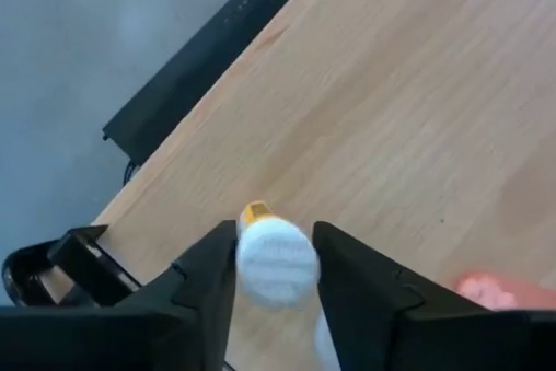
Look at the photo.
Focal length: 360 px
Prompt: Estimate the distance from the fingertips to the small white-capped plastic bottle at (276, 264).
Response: Estimated at 23 mm.

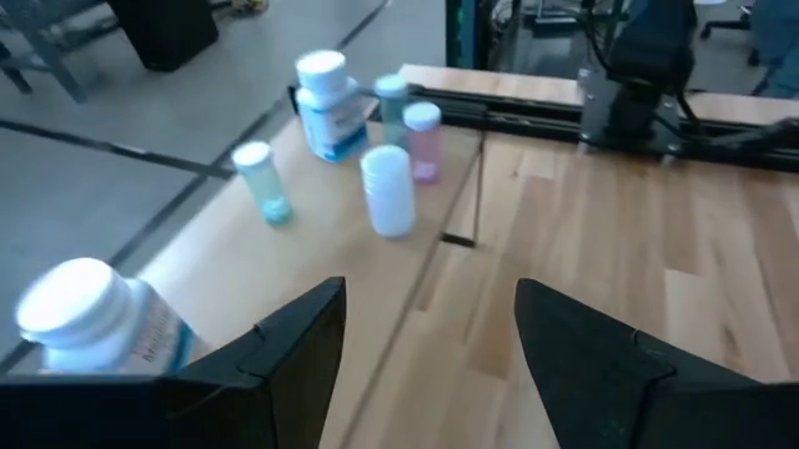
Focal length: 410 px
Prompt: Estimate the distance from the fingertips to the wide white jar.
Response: Estimated at 260 mm.

